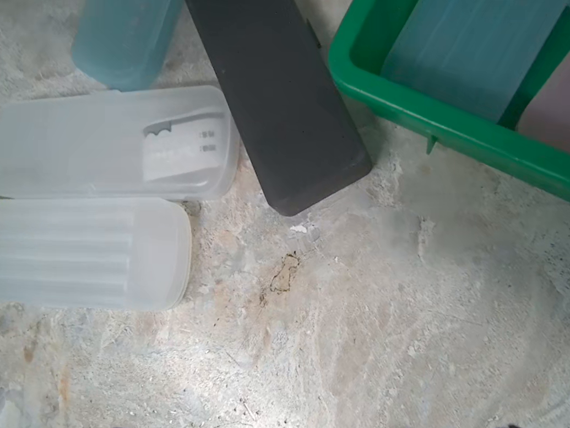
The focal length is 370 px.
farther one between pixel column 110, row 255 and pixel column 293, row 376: pixel column 110, row 255
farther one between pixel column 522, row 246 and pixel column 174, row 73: pixel column 174, row 73
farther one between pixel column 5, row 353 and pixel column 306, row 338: pixel column 5, row 353
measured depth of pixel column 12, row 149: 12.4 inches
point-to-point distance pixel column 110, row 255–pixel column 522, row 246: 10.5 inches
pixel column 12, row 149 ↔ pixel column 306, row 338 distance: 10.9 inches
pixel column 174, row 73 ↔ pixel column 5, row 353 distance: 9.7 inches
